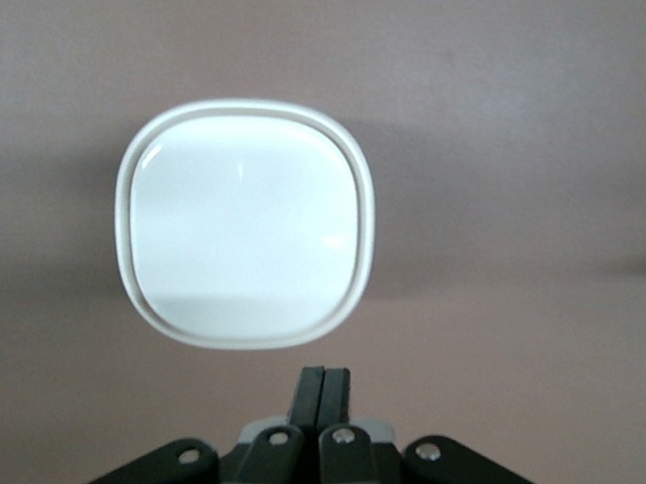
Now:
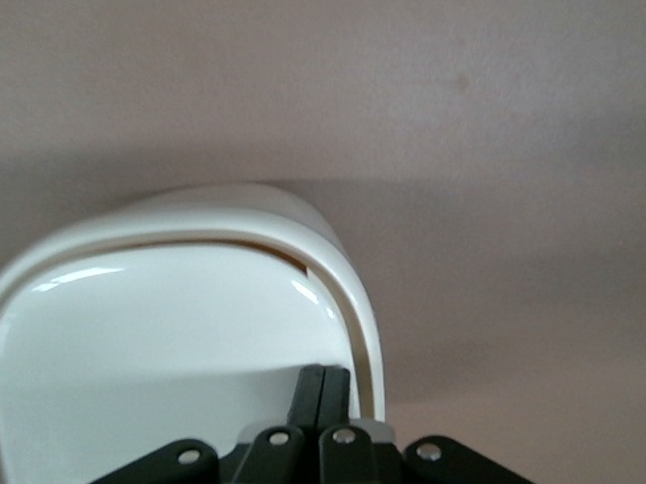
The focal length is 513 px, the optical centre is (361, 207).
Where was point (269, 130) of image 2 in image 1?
[303, 76]
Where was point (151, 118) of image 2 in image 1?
[217, 58]
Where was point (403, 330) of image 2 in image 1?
[390, 240]
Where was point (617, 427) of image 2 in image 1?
[549, 337]
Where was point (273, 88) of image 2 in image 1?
[309, 45]
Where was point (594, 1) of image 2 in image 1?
[553, 3]
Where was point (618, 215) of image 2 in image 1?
[561, 168]
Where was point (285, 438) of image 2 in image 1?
on the gripper
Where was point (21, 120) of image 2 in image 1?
[122, 50]
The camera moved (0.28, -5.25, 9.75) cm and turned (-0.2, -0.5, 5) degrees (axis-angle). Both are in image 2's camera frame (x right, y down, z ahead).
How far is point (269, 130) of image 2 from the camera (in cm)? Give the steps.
Match in image 1: (303, 76)
Lens distortion: small
Without the rotation = (303, 76) rotated by (0.2, 0.5, -5) degrees = (296, 80)
Shift in y = 80 - 130 = -50 px
Pixels from centre = 80 - 207 = -127 px
Depth = (focal length * move down - pixels from centre * move ahead) / shift = (513 * (-5.25) - (-127) * 9.75) / (-50) = (-2693.25 - (-1238.25)) / (-50) = -1455 / (-50) = 29.1 cm
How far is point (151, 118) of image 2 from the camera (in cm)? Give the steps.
Match in image 1: (217, 58)
Lens distortion: small
Without the rotation = (217, 58) rotated by (0.2, 0.5, -5) degrees = (209, 69)
Shift in x = 209 - 151 = 58 px
Pixels from centre = 209 - 361 = -152 px
Depth = (focal length * move right - pixels from centre * move ahead) / shift = (513 * 0.28 - (-152) * 9.75) / 58 = (143.64 - (-1482)) / 58 = 1625.64 / 58 = 28.0 cm
